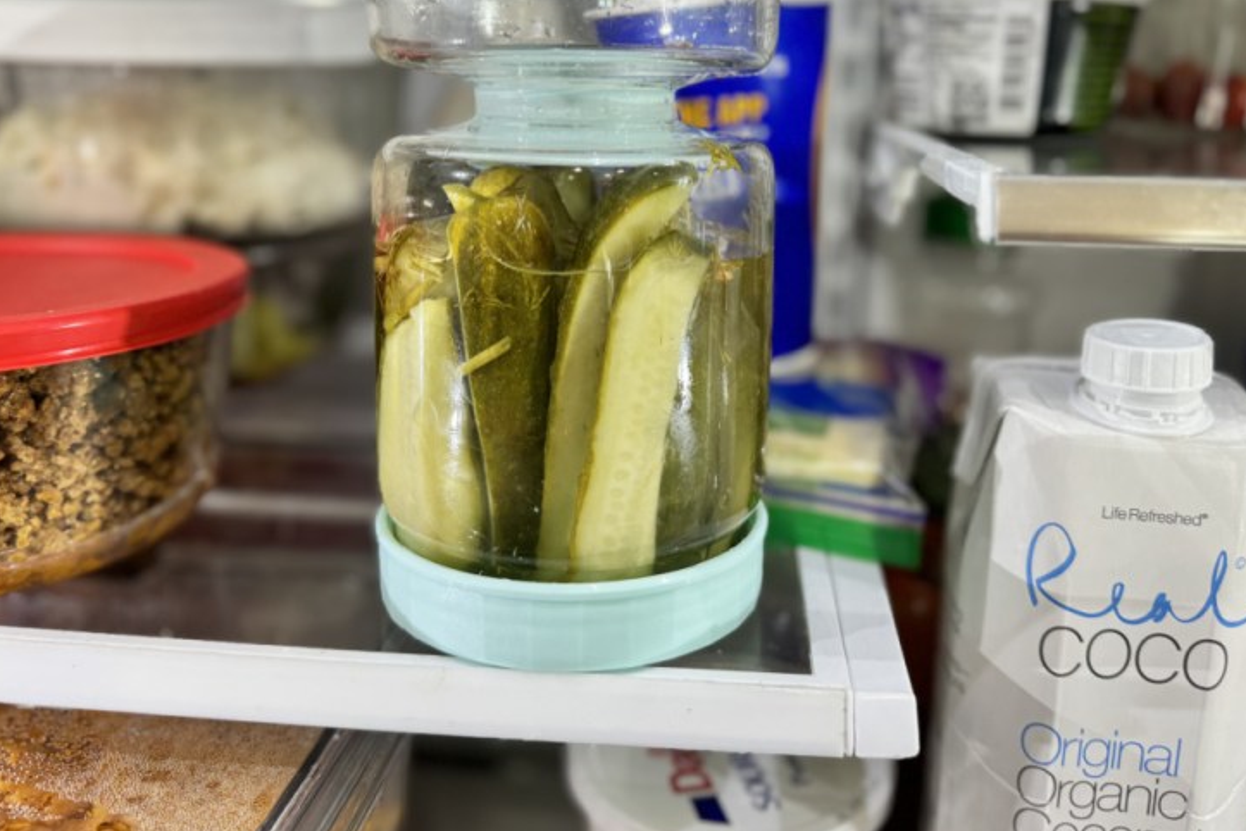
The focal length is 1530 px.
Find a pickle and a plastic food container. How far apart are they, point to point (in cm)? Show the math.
Pickle: pixel (588, 331), depth: about 37.2 cm
Plastic food container: pixel (569, 249), depth: about 37.9 cm
Difference in the image plane: about 2.1 cm
Depth difference = 37.9 - 37.2 = 0.7 cm
Distance = sqrt(difference in the image plane^2 + depth difference^2) = sqrt(2.1^2 + 0.7^2) = 2.2 cm
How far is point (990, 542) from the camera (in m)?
0.401
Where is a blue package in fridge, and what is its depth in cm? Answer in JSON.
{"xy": [790, 149], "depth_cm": 49.5}
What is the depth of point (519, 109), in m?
0.397
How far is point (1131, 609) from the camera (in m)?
0.389
